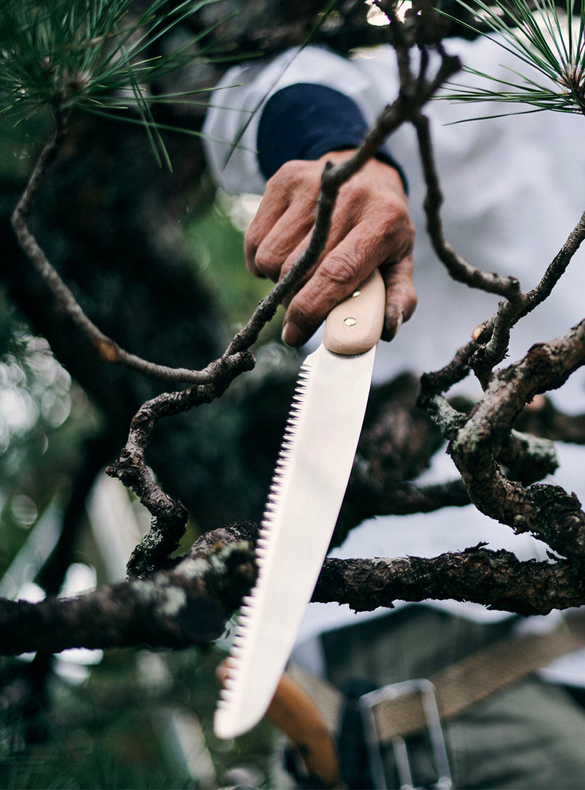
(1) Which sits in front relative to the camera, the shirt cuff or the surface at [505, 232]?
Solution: The shirt cuff.
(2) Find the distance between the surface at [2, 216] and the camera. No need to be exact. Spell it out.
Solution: Five hundred three millimetres.
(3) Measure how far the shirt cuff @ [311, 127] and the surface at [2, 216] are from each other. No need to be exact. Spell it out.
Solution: Two hundred thirty-three millimetres.
